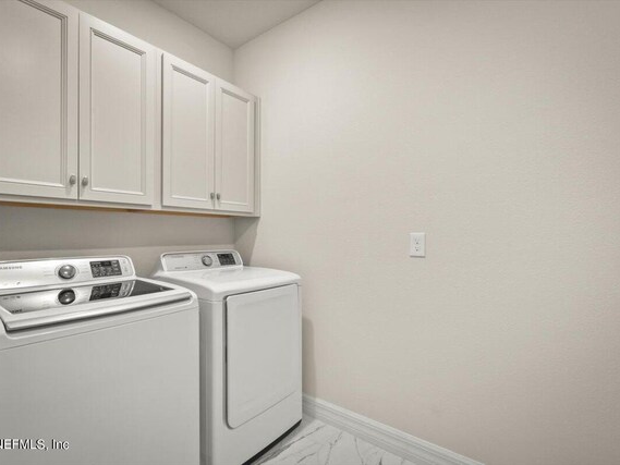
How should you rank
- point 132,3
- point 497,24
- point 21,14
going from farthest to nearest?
point 132,3, point 497,24, point 21,14

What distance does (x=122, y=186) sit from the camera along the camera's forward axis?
5.17 ft

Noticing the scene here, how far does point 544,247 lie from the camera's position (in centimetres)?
138

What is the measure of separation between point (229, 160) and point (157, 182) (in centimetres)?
53

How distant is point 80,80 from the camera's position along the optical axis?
4.61 ft

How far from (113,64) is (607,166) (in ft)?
7.06

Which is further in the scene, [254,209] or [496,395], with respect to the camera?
[254,209]

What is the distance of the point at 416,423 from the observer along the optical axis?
5.64 ft

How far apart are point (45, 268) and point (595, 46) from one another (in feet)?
8.05

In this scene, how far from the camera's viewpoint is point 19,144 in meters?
1.24

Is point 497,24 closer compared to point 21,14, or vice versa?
point 21,14

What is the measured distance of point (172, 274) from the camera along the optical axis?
1813 mm

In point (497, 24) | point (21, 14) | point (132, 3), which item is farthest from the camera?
point (132, 3)

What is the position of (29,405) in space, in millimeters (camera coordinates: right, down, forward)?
(-842, 521, 946)

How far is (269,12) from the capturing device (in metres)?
2.10

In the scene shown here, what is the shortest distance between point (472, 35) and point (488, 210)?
0.82m

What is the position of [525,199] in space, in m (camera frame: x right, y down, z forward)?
(0.92, -0.14, 1.42)

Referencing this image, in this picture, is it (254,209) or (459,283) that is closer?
(459,283)

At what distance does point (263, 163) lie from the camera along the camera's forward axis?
7.66 feet

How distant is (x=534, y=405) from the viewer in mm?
1409

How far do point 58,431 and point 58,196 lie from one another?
0.91 m

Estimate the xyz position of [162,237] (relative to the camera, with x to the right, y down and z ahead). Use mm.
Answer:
(-954, 35, 2068)

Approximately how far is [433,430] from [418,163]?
136 centimetres
